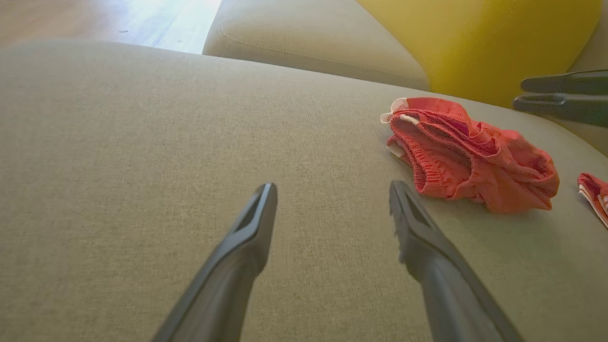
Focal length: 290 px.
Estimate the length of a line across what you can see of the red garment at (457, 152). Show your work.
Physical size ≈ 16.4 cm
Endpoints: (392, 136), (558, 178)
Apparent size = sqrt((558 - 392)^2 + (178 - 136)^2) = 171 px
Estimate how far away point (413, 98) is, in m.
0.32
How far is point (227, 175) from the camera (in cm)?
23.8
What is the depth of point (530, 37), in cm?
66.7
